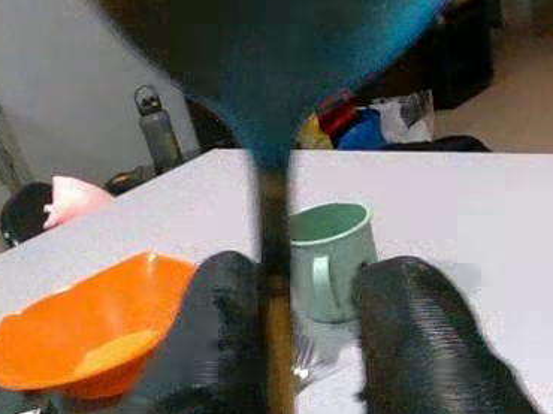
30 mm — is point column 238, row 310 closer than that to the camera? No
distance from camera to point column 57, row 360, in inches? Around 19.7 in
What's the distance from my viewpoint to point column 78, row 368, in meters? Around 0.503 m
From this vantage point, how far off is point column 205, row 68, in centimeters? Around 8.4 cm
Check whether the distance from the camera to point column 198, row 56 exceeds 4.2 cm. Yes
